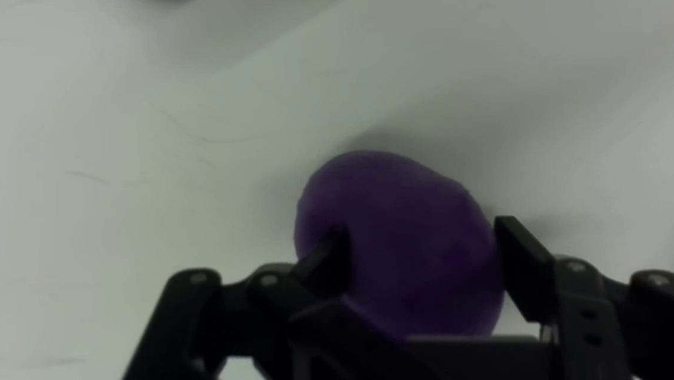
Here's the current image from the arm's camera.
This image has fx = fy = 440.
A string stretched from point (x=12, y=113) to point (x=78, y=291) would measure 10.7 cm.
Between point (x=12, y=113) and point (x=603, y=128), the greater distance from the camera belongs to point (x=12, y=113).
The estimated depth of point (x=461, y=76) from the camera is 17.9 cm.
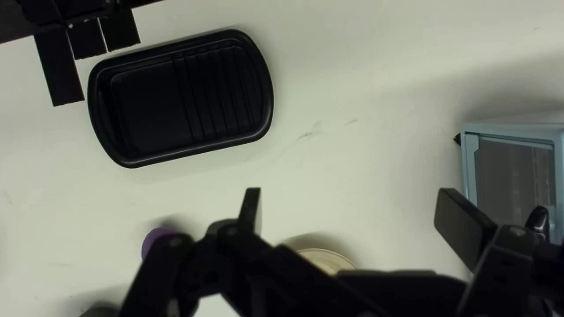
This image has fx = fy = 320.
A string stretched from point (x=194, y=247) to point (x=197, y=151) would measure 36.2 cm.
The estimated depth of point (x=457, y=300) from the camera is 8.5 cm.
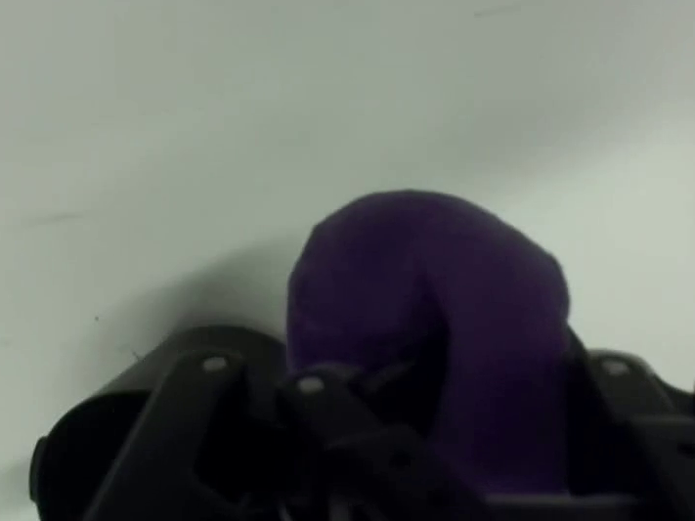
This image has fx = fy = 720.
A string stretched from point (x=652, y=34) to point (x=351, y=160) would measure 13.0 cm.
The estimated depth of point (x=691, y=466) from the camera is 9.4 cm.
